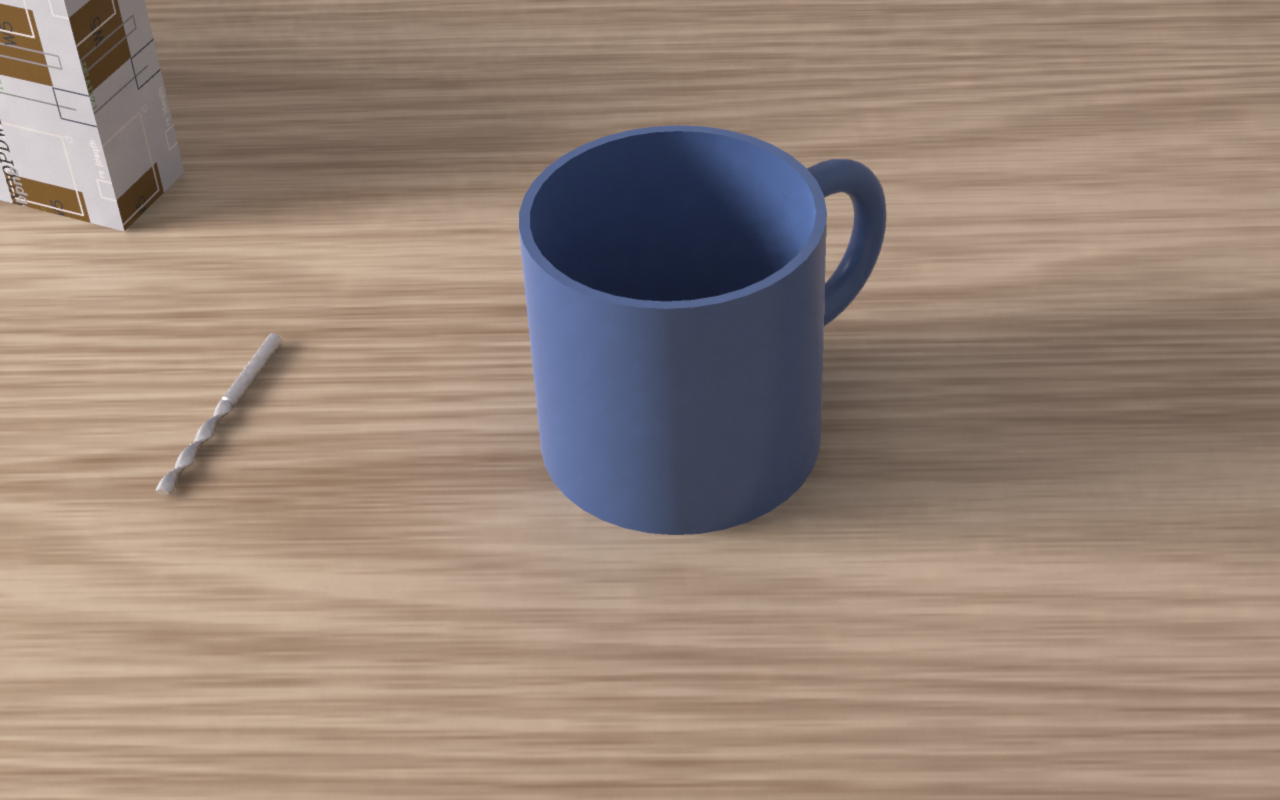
Okay, the surface at (1030, 17) versus the surface at (199, 451): which one's closer to the camera?
a. the surface at (199, 451) b. the surface at (1030, 17)

a

Work out how far the mug near (687, 371) is from the camera's viewpoint.
a. 0.88 meters b. 0.53 meters

b

How far away from the viewer does the surface at (719, 387) sit?
a. 0.29 meters b. 0.54 meters

b

How far does the surface at (800, 301) lie from the point of view of this shot?
a. 0.25 meters b. 0.54 meters

b

Could you estimate how far the surface at (682, 161) is from the camera?
a. 0.59 meters b. 1.01 meters

a

How far are the mug near (687, 371) and the surface at (521, 242) from each other?
a. 0.06 meters b. 0.04 meters

a

